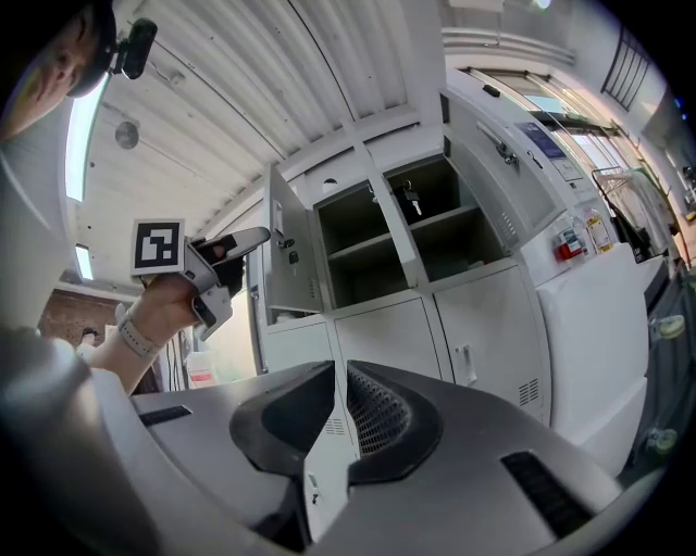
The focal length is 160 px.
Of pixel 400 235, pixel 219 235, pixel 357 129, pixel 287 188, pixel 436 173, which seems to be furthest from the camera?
pixel 219 235

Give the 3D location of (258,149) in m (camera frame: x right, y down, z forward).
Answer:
(-0.779, -1.150, 1.139)

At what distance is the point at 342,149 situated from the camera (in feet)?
3.902

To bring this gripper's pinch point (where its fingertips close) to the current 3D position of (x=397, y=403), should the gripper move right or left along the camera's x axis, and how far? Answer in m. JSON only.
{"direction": "right", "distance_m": 0.030}

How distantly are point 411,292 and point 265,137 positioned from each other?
1629 millimetres

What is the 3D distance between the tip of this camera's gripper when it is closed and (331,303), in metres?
0.410

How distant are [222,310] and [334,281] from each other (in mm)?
412

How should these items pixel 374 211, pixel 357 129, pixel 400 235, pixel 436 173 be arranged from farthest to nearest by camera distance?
pixel 357 129 → pixel 374 211 → pixel 436 173 → pixel 400 235

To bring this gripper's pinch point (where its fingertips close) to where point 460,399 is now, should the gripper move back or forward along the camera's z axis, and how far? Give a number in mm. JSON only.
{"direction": "back", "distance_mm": 56}

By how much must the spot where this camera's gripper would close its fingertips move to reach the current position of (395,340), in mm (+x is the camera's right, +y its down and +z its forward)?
(141, 116, 312)

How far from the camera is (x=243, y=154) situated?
1.130 metres

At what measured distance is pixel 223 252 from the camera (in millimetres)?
188

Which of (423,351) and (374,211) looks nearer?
(423,351)

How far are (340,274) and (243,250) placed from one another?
1.700 feet

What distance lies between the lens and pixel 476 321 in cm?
34.4

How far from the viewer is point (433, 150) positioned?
0.480m

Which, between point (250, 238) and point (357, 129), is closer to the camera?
point (250, 238)

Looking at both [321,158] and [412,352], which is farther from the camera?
[321,158]

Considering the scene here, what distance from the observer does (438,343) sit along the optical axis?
1.226ft

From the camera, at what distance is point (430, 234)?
0.568 metres

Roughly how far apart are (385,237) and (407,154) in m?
0.987

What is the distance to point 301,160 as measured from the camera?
1230 millimetres

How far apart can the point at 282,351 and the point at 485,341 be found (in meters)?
0.634

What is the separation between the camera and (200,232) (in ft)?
5.717

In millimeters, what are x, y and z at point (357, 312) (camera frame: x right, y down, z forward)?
(34, 101, 475)

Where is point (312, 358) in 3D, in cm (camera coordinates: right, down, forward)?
(-10.7, 26.4, 49.7)

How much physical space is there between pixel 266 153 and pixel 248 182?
39.7cm
